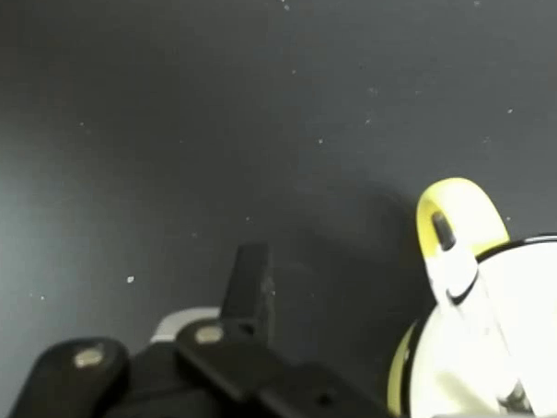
- Quick one: depth of the point seen at (486,325), in cm? Roughly is fine.
- It's about 19 cm away.
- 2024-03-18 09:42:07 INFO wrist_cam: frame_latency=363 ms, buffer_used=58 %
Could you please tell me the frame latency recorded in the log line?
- 363 ms
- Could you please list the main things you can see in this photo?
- Black gripper parts, a white round container with a dark rim, a yellow looped handle, a dark speckled surface
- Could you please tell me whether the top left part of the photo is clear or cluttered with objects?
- Clear, apart from small specks
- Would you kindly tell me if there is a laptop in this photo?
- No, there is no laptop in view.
